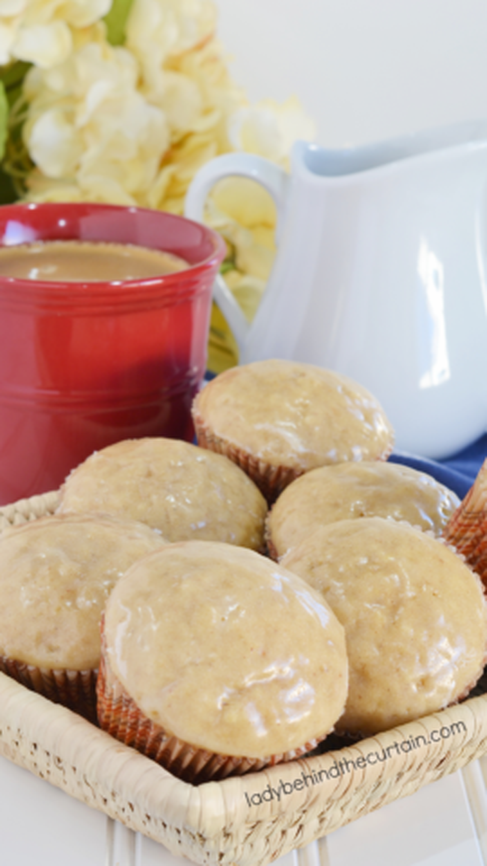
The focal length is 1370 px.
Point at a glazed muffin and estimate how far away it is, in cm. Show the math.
Pixel: (219, 663)
Edges: (105, 632), (345, 695)
Size in the image = √((345 - 105)² + (695 - 632)²) = 248 px
Actual size ≈ 6.7 cm
Depth = focal length · actual size / size in the image = 1370 · 6.7 / 248 = 37.0 cm
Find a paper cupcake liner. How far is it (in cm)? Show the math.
Pixel: (166, 744)
Edges: (98, 704), (289, 760)
Size in the image = √((289 - 98)² + (760 - 704)²) = 199 px
Actual size ≈ 5.4 cm
Depth = focal length · actual size / size in the image = 1370 · 5.4 / 199 = 37.2 cm
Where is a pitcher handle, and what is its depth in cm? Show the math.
Pixel: (197, 213)
Edges: (238, 154), (238, 350)
Size in the image = 350 - 154 = 196 px
Actual size ≈ 9.1 cm
Depth = focal length · actual size / size in the image = 1370 · 9.1 / 196 = 63.6 cm
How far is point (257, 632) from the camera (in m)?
0.372
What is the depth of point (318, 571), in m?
0.415
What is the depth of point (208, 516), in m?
0.489
